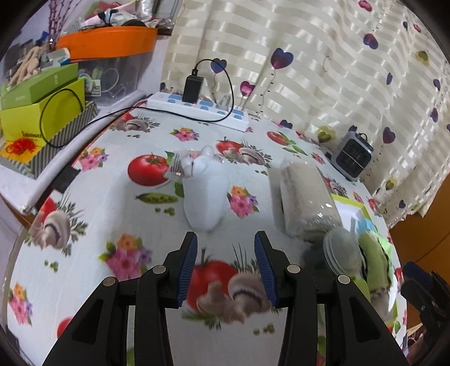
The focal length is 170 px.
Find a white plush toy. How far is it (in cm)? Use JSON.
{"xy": [204, 191], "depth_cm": 18.3}
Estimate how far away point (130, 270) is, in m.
0.144
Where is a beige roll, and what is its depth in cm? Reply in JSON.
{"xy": [304, 203], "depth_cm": 20.9}
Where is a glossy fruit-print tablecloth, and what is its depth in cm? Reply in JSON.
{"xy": [112, 225], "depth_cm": 16.7}
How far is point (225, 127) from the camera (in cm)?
39.6
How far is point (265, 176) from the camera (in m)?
0.308
